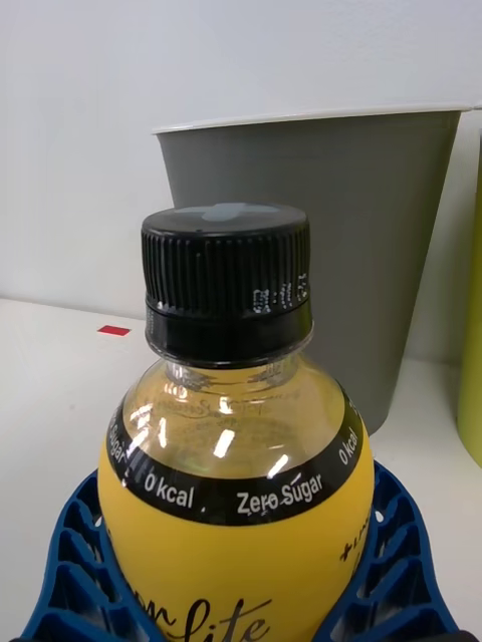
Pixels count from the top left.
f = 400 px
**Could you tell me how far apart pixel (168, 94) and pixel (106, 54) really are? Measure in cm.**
Around 8.1 centimeters.

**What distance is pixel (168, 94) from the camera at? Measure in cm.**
Maybe 40.3 centimeters.

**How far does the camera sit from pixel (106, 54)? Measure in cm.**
That's 40.9 centimeters.

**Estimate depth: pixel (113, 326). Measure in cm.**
Close to 53.2 centimeters.

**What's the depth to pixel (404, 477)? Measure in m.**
I'd estimate 0.268 meters.

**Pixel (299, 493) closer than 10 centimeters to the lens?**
yes

